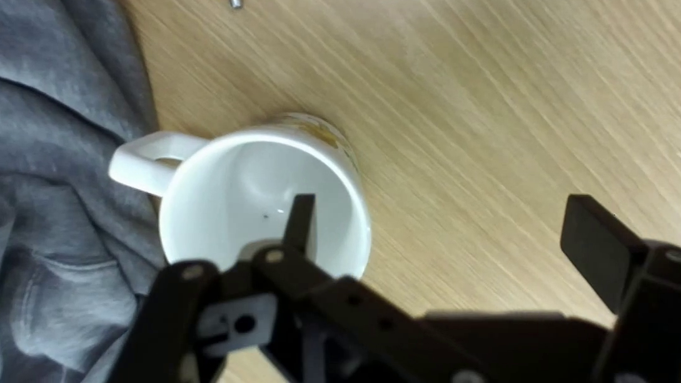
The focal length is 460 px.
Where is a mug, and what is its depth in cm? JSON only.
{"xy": [227, 193], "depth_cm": 26.0}
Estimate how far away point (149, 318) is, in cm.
9.2
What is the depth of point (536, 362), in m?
0.08
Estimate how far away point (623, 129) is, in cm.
27.4
